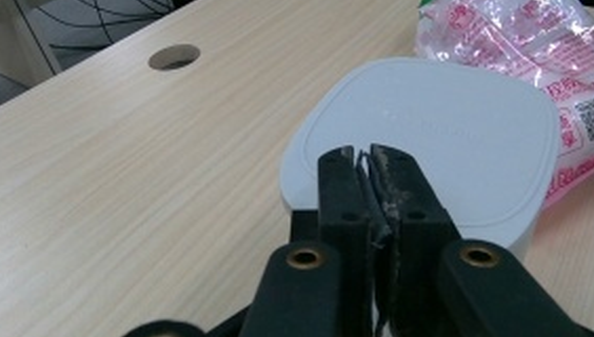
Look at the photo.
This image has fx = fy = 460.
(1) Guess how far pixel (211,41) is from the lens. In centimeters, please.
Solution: 45.5 cm.
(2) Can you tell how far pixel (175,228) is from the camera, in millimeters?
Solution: 273 mm.
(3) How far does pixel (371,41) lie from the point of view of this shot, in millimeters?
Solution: 419 mm.
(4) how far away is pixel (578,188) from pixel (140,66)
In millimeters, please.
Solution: 371 mm.
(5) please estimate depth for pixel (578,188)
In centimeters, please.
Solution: 25.9 cm.
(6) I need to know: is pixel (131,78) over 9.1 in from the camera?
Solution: Yes.
